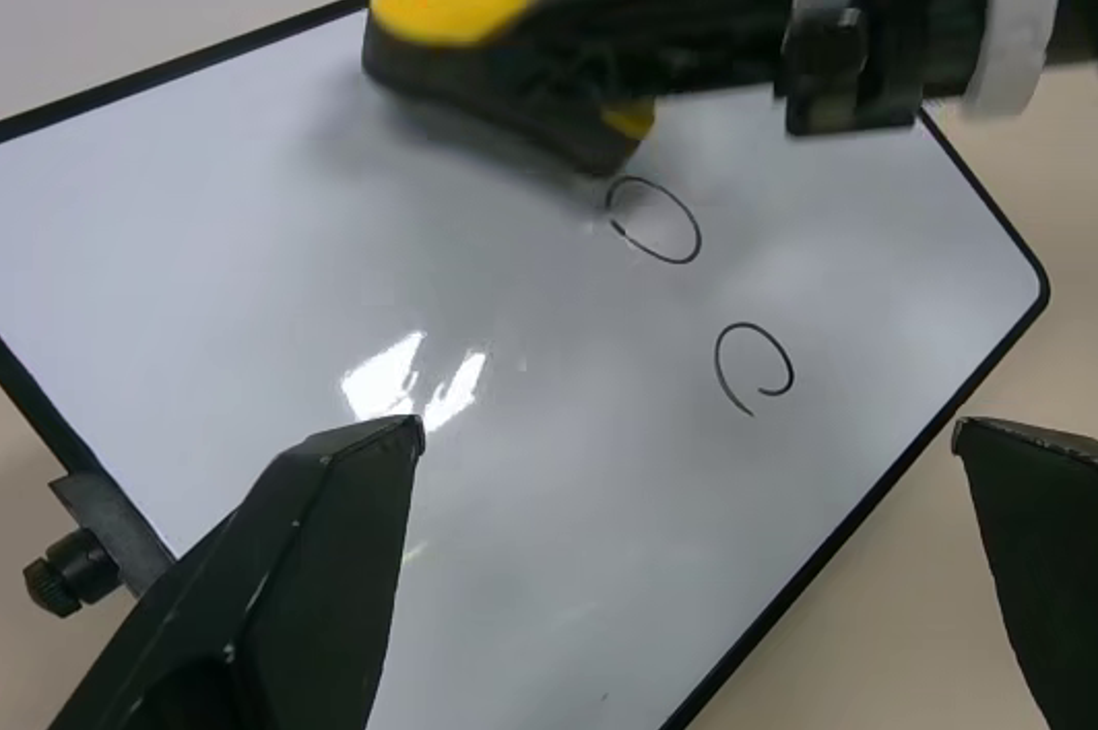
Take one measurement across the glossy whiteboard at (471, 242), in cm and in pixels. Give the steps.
Real size ≈ 18.8 cm
Edge pixels: (308, 33), (760, 612)
Apparent size = √((760 − 308)² + (612 − 33)²) = 735 px
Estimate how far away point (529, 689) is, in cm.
18.0
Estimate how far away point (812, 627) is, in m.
0.215
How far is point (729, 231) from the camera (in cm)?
24.4
